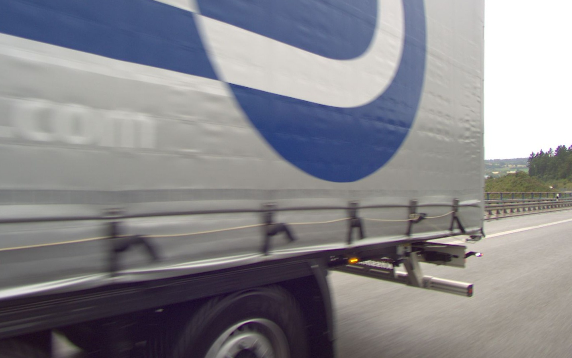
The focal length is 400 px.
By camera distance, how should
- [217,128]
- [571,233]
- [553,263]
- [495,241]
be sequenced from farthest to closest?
[571,233] → [495,241] → [553,263] → [217,128]

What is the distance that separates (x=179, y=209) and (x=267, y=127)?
66 cm

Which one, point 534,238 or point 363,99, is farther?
point 534,238

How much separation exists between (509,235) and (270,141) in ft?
45.5

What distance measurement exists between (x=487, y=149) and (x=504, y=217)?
810 inches

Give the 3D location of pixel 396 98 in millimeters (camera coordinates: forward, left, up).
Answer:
(2934, -789, 556)

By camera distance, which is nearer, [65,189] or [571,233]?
[65,189]

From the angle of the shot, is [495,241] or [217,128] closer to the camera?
[217,128]

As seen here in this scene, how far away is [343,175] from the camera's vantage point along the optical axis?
240 centimetres

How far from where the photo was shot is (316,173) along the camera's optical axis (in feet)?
7.18

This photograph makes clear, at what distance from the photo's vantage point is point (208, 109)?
1.84 meters

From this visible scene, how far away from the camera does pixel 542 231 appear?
15.0 meters

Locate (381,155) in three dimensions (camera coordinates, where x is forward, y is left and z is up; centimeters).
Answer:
(280, -66, 16)

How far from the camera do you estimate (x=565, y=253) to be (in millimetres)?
9802

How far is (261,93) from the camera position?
188cm

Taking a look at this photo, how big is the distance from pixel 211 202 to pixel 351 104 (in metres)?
1.07

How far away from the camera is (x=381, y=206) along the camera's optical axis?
9.00 feet

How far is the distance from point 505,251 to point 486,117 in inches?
276

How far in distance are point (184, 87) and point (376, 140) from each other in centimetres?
154

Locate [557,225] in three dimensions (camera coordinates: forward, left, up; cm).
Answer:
(1714, -1120, -188)

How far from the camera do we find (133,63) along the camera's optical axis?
5.18 ft

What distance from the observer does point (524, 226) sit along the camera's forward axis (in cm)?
1671

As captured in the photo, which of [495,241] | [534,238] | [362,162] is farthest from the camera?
[534,238]
